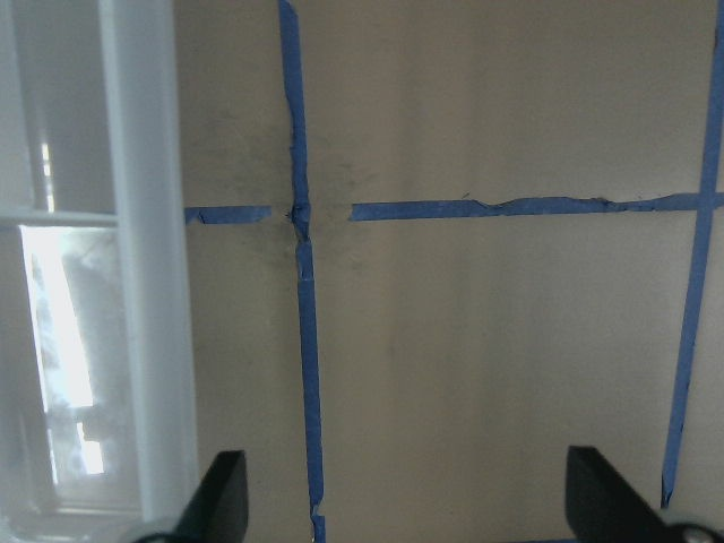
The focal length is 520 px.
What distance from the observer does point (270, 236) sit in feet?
0.99

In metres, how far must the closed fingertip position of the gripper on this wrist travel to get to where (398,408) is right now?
0.18

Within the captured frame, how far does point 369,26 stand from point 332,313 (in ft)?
0.53

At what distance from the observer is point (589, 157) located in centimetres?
29.8

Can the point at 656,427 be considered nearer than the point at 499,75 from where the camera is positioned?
No

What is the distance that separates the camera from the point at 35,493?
33.2 cm

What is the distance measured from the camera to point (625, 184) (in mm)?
303

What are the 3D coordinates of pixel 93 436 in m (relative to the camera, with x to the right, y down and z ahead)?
(-0.174, 0.106, 0.330)

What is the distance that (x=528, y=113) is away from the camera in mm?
291

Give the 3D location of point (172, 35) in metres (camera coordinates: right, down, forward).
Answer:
(-0.103, -0.122, 0.275)

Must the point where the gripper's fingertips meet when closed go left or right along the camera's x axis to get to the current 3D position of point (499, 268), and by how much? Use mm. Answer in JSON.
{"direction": "right", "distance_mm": 67}

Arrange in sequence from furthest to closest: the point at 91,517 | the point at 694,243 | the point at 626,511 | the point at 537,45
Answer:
the point at 91,517
the point at 694,243
the point at 537,45
the point at 626,511

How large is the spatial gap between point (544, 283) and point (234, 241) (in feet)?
0.61

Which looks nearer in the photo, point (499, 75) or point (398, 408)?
point (499, 75)

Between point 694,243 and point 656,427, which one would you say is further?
point 656,427

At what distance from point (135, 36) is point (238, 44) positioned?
0.05 m

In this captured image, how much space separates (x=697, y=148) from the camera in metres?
0.30

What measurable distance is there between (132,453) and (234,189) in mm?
183

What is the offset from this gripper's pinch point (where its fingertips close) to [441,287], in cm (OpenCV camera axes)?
(3.3, -4.8, 15.5)

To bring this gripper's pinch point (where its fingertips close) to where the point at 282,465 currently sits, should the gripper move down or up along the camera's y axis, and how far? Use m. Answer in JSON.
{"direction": "down", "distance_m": 0.068}

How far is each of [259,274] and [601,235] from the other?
8.00 inches

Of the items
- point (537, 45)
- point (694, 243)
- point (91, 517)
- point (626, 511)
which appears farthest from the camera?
point (91, 517)

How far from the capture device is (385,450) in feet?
1.12

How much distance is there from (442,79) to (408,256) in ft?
0.33

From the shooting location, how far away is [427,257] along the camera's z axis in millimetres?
309

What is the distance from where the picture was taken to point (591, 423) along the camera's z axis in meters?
0.34

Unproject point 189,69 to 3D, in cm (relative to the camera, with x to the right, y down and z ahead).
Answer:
(-9.6, -10.6, 27.9)
